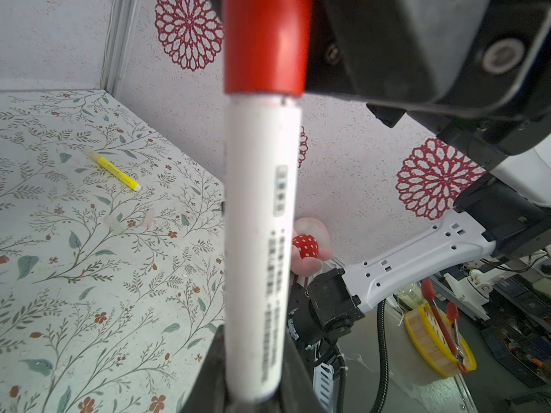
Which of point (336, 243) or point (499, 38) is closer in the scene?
point (499, 38)

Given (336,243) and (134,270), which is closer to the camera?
(134,270)

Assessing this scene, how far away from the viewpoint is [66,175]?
38.7cm

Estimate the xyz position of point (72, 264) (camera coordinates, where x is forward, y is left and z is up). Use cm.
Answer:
(30.3, 29.0, -7.8)

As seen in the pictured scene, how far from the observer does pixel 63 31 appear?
0.494m

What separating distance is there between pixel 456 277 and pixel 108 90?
153.3cm

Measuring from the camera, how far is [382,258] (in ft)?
1.250

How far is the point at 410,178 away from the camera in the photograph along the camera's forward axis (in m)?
0.613

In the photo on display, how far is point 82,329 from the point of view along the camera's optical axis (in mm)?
267

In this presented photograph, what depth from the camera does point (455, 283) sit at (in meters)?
1.116

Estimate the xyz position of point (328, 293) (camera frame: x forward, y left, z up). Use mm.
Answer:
(393, -84, -134)

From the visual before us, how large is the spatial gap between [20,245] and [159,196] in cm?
23.7

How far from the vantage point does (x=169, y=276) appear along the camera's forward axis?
1.250 feet

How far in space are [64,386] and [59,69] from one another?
0.673 metres

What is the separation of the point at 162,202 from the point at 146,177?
0.077m

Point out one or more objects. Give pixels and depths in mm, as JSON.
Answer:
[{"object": "yellow pen", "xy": [112, 169], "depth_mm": 444}, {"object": "barrel", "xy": [261, 232], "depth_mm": 47}]

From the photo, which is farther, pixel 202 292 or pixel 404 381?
pixel 404 381

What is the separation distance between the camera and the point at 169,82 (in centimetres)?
64.2
